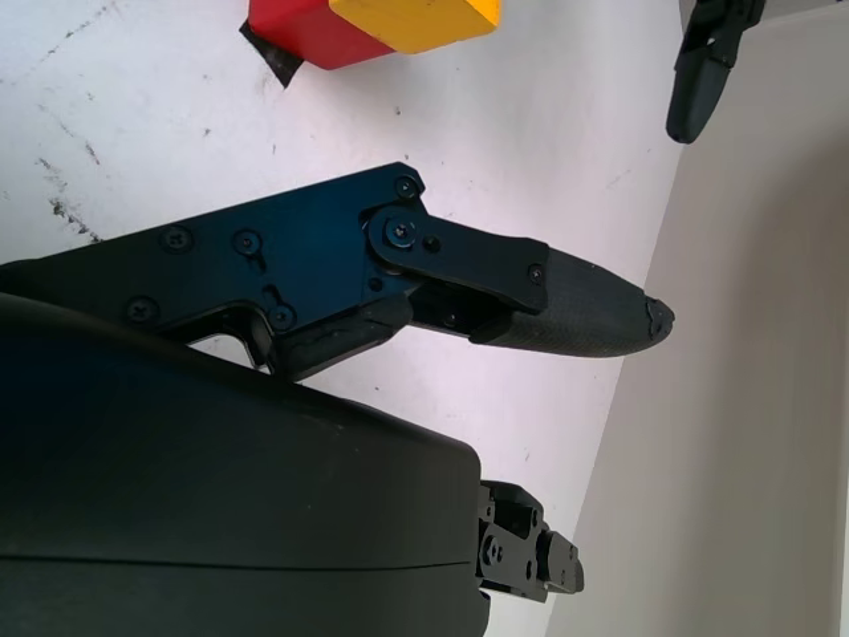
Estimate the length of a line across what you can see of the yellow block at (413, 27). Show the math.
True span: about 5.3 cm
Edges: (357, 27), (496, 27)
Span in the image = 496 - 357 = 139 px
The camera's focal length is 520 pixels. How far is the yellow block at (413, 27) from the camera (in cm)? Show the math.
Depth = focal length * true span / span in the image = 520 * 5.3 / 139 = 19.8 cm
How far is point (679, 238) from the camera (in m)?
1.00
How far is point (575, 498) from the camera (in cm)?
61.5
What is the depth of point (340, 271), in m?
0.09
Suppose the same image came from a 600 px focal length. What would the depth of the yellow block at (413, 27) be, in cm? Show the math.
Depth = focal length * true span / span in the image = 600 * 5.3 / 139 = 22.9 cm
